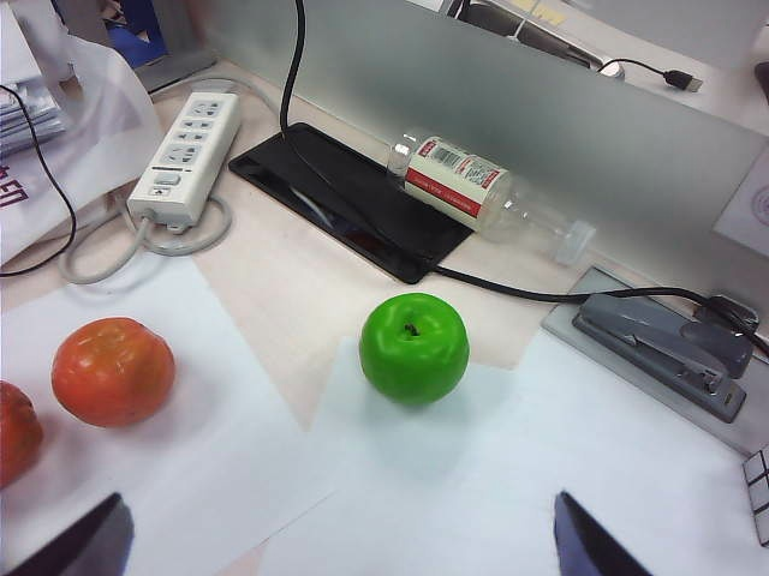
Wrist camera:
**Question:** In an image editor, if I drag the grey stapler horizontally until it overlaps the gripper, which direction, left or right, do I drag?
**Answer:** left

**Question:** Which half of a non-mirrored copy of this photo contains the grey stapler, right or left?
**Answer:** right

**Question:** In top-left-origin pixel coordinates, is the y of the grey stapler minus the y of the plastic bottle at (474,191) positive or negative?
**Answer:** positive

